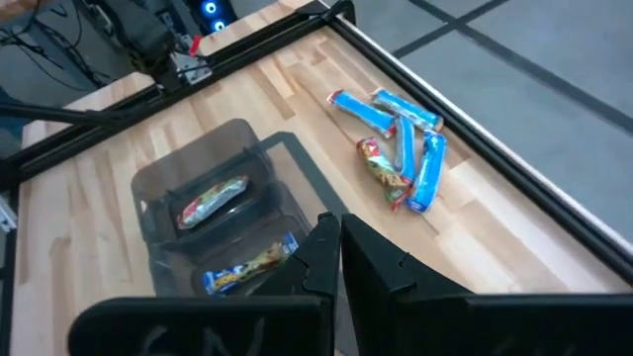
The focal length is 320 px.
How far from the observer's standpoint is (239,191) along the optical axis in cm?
49.7

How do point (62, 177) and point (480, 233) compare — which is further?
point (62, 177)

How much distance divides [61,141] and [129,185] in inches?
8.95

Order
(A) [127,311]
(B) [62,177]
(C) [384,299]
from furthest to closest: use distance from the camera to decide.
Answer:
(B) [62,177] > (C) [384,299] > (A) [127,311]

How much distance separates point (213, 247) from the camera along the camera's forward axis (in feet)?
1.523

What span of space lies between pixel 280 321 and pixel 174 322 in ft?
0.037

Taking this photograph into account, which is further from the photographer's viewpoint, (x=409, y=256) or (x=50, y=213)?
(x=50, y=213)

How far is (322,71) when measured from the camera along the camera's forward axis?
0.643 metres

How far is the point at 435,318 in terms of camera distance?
45 millimetres

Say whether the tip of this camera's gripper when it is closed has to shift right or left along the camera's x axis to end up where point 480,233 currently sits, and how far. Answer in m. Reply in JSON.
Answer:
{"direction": "right", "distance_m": 0.203}

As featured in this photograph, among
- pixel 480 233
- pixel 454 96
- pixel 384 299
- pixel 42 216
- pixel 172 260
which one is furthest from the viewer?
pixel 454 96

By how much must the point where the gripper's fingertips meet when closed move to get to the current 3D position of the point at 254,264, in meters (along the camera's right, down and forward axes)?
(-0.088, 0.096, 0.306)

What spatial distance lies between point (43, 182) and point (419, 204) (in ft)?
2.313

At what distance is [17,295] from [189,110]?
0.414 meters

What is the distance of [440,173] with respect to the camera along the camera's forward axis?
0.471m

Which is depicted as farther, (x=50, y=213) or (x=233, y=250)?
(x=50, y=213)

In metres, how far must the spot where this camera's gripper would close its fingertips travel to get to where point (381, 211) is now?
0.360

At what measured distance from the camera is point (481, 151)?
471 millimetres

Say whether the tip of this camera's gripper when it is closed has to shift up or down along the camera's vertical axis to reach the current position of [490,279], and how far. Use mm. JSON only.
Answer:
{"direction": "down", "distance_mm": 106}

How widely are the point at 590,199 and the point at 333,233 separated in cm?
156.6

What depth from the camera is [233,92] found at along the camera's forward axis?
66.2 centimetres

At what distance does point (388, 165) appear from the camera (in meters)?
0.469

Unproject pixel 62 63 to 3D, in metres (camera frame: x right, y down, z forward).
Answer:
(-1.137, -0.504, 1.441)

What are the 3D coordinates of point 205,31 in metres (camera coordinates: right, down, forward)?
(-0.652, -0.859, 1.909)

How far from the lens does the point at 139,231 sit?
1.709 feet

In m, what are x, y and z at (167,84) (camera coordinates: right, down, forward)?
(-0.302, -0.187, 0.659)

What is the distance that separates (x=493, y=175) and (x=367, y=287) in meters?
0.449
